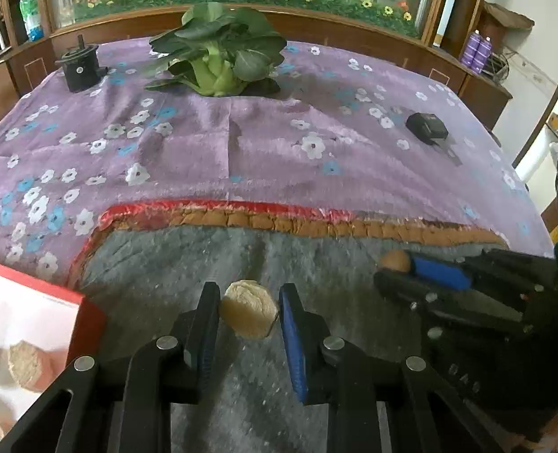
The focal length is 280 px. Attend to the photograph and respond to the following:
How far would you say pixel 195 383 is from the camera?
2.58 inches

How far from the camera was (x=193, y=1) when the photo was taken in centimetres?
81.8

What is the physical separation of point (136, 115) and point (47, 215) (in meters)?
0.15

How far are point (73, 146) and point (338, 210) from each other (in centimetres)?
27.1

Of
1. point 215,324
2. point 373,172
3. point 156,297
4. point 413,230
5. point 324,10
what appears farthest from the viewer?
point 324,10

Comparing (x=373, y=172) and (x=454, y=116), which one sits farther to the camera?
(x=454, y=116)

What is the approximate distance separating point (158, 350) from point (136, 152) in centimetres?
20.9

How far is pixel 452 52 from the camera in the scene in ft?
3.40

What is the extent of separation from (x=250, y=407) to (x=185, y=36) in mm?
312

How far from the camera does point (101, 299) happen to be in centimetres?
13.8

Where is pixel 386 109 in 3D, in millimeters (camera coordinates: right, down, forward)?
(158, -167, 351)

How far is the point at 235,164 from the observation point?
0.746 ft

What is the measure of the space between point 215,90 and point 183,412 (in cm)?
30.3

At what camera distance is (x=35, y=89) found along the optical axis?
0.28 meters

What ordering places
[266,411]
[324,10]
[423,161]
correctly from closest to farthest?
[266,411], [423,161], [324,10]

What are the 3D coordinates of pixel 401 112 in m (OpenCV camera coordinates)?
(0.186, -0.166, 0.355)

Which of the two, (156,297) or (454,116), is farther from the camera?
(454,116)

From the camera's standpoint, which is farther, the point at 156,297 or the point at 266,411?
the point at 156,297

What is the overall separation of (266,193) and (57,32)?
1379 millimetres

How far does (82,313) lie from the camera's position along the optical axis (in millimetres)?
106

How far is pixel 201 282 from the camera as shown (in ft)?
0.52

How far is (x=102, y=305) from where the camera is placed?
136 mm

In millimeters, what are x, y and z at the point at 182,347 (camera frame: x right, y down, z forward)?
(-29, 37, 75)
